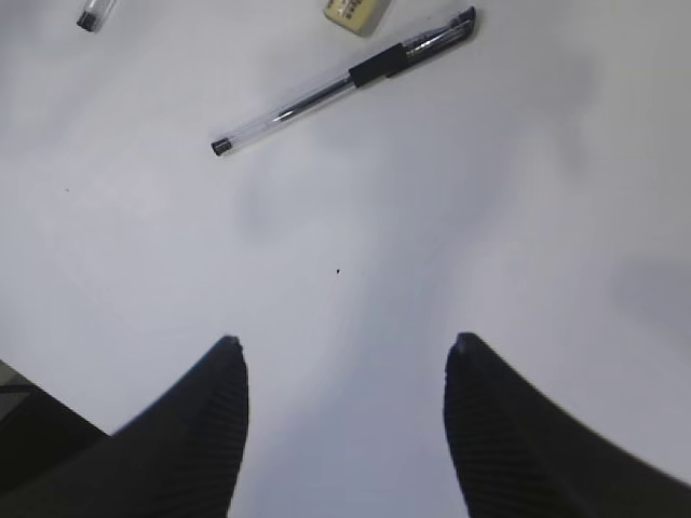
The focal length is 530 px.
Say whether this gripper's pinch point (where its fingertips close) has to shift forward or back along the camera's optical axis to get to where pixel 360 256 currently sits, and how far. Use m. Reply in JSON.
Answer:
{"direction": "forward", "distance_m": 0.164}

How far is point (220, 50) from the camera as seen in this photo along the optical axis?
0.287m

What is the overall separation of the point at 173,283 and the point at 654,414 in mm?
264

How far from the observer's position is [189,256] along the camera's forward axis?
29.9 cm

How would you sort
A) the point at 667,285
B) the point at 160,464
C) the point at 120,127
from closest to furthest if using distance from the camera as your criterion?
the point at 160,464
the point at 667,285
the point at 120,127

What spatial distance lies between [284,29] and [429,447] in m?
0.236

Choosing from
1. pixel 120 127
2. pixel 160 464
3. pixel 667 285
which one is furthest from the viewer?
pixel 120 127

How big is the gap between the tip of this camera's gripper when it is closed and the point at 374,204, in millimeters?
167

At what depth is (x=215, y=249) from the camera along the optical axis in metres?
0.297

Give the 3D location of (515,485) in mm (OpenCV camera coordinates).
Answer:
(25, 36, 78)

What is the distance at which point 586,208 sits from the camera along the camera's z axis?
0.872 feet

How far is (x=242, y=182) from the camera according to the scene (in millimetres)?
291

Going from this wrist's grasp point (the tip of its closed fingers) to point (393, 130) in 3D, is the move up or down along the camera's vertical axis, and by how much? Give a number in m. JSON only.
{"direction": "up", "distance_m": 0.082}

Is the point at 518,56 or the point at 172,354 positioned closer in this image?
the point at 518,56

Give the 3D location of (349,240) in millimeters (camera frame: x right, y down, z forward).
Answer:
(1, 1, 285)

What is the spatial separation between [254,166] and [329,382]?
12.6cm

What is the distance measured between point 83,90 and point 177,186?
0.250 feet

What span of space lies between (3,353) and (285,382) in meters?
0.175

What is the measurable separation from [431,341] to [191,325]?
0.443 feet

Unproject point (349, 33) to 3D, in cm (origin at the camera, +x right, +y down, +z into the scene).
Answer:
(0.1, -10.6, 27.6)

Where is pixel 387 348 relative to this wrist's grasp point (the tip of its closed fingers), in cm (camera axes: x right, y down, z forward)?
(2.3, 3.4, 16.5)

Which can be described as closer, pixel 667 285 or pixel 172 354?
pixel 667 285

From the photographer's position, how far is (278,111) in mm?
284

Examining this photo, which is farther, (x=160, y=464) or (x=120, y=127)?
(x=120, y=127)

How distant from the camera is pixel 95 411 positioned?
316 mm

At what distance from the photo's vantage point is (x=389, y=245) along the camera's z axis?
0.282 meters

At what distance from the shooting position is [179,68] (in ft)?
0.954
